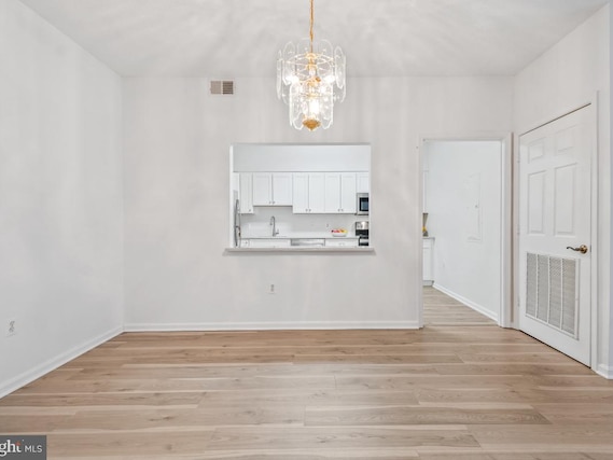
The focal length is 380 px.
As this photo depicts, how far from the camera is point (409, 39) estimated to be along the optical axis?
3.44 metres

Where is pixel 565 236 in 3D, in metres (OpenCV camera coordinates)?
(2.32, 0.06, 3.35)

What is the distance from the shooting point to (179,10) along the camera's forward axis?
120 inches

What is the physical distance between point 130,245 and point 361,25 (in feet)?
10.8

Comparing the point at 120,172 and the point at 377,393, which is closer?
the point at 377,393

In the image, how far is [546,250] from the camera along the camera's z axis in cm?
364

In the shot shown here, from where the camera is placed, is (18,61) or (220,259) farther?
(220,259)

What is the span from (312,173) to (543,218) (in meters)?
4.55

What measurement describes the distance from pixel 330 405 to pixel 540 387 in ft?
5.12

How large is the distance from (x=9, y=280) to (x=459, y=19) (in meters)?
4.01

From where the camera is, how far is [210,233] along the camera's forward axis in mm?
4348

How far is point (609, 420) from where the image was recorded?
223cm

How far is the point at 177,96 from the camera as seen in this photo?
4323 millimetres

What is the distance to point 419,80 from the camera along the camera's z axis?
4263mm

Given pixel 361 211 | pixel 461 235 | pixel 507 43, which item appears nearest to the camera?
pixel 507 43

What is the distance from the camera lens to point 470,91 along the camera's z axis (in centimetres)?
425

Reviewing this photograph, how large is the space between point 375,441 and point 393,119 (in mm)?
3334

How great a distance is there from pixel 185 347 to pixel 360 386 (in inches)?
72.7

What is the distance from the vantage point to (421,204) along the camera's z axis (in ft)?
14.1

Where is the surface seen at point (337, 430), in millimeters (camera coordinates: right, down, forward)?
(179, 1143, 2170)

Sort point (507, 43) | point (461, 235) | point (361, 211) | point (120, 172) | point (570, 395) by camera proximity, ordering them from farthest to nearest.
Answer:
point (361, 211) → point (461, 235) → point (120, 172) → point (507, 43) → point (570, 395)

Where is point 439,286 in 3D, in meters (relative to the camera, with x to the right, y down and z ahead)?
(2.44, 1.03, 6.93)
